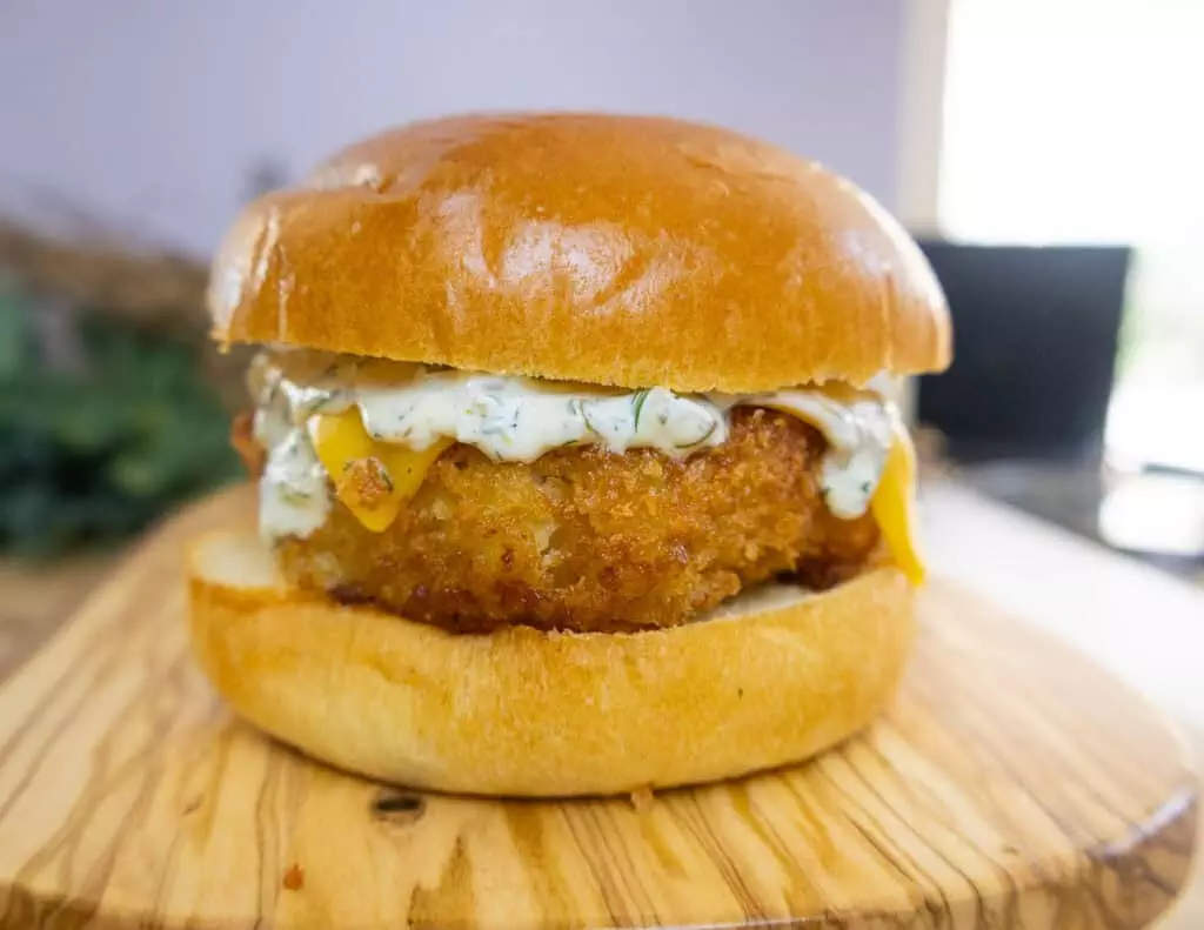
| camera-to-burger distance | 9.4 inches |
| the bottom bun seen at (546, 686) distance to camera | 9.3 inches |
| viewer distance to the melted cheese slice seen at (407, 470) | 9.6 inches |
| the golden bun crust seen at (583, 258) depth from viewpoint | 8.9 inches |
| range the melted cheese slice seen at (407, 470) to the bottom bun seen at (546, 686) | 1.5 inches |
